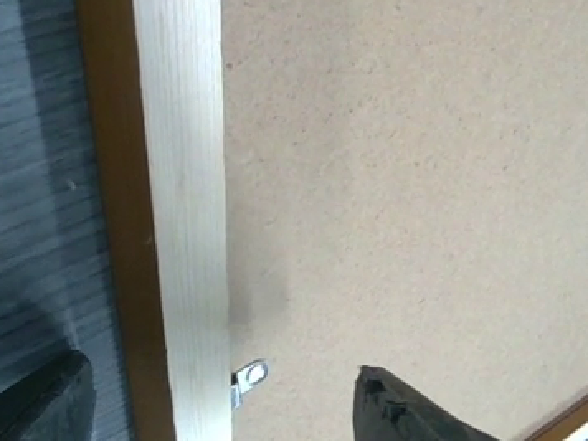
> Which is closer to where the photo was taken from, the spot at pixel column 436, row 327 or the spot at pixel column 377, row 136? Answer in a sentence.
That would be the spot at pixel column 377, row 136.
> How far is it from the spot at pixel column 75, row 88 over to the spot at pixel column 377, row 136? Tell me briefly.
Estimated: 7 centimetres.
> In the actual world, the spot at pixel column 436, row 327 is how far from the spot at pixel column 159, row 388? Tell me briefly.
~10 centimetres
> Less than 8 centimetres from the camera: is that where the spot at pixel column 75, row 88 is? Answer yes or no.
no
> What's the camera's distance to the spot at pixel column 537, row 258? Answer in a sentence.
I'd estimate 24 centimetres.
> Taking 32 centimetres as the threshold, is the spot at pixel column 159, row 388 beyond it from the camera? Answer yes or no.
no
